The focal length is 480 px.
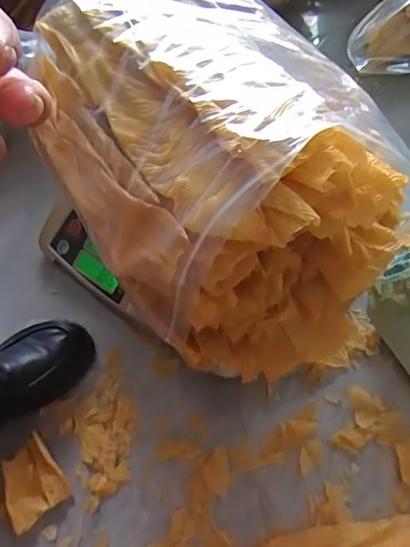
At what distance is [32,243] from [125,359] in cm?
22.2

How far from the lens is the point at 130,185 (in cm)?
38.8

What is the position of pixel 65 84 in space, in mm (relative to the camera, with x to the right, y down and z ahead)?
(-152, -205, 505)

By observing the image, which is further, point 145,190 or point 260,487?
point 260,487

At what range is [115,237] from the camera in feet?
1.367

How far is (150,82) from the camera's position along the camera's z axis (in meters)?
0.395

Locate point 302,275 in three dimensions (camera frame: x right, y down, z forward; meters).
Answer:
(0.096, 0.002, 0.469)

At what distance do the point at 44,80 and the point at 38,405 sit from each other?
0.395 m

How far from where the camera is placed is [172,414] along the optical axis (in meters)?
0.598

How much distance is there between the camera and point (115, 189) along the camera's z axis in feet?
1.323

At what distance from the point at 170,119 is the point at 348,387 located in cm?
39.1

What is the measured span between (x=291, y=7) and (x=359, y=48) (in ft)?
0.643

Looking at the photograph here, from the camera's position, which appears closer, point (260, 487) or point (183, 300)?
point (183, 300)

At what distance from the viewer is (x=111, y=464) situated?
1.904ft

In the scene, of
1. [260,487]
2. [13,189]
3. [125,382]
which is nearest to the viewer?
[260,487]

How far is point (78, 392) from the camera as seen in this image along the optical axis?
0.616 meters

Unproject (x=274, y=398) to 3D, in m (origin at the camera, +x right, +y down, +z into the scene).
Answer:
(0.085, 0.149, 0.592)

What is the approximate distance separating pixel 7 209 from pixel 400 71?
66.7 cm

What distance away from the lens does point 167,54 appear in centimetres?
39.1

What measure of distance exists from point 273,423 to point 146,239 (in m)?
0.312

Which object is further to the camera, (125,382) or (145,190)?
(125,382)

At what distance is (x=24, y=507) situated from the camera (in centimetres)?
55.9

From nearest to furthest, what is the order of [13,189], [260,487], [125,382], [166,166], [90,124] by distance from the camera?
1. [166,166]
2. [90,124]
3. [260,487]
4. [125,382]
5. [13,189]
